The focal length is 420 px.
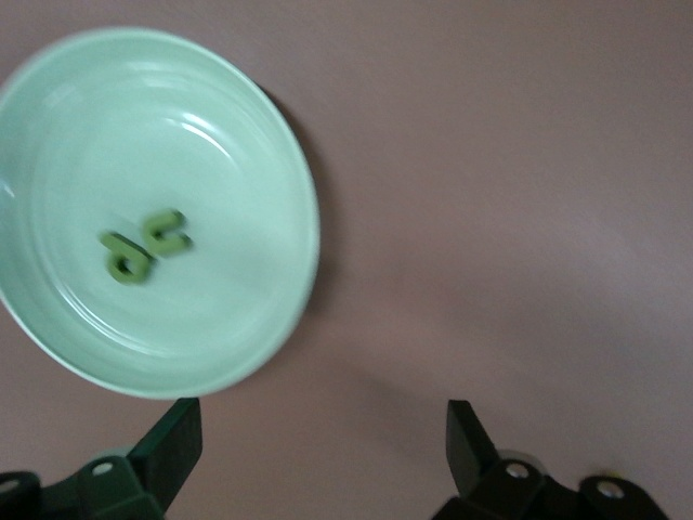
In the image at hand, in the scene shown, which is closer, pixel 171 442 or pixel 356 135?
pixel 171 442

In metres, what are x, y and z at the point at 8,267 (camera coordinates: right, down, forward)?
(-0.202, 0.001, 0.246)

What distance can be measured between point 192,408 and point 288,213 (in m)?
0.121

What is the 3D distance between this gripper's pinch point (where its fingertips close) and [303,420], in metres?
0.114

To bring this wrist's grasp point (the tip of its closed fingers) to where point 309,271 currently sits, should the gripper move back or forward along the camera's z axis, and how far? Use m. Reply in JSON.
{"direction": "forward", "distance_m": 0.057}

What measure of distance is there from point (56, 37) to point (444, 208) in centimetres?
24.4

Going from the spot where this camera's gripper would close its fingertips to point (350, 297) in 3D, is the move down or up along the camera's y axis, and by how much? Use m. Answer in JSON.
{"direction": "up", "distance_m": 0.043}

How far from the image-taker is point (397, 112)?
0.229 metres

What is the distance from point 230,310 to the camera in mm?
254

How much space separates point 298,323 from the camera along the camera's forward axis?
257 mm

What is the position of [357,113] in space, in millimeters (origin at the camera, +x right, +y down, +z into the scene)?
(4, -83, 231)

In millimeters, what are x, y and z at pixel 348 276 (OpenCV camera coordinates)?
(-1, 7, 249)

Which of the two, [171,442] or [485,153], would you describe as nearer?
[171,442]

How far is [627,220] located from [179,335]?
0.878ft

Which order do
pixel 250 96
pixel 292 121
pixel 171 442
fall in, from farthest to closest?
1. pixel 292 121
2. pixel 250 96
3. pixel 171 442

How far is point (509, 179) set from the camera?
22.9 cm

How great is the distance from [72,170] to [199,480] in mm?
217

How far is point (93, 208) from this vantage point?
0.252 metres

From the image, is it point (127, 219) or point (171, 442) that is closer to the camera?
point (171, 442)

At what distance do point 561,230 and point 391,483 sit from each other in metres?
0.190

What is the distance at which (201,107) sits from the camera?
0.233 metres

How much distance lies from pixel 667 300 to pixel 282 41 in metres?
0.258

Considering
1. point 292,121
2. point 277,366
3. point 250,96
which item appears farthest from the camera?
point 277,366

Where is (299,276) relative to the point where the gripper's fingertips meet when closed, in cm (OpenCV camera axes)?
(-1.7, -5.6, 6.4)

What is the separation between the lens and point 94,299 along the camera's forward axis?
0.261 meters

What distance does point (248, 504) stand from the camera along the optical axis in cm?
28.6

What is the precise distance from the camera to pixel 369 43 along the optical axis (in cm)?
22.4
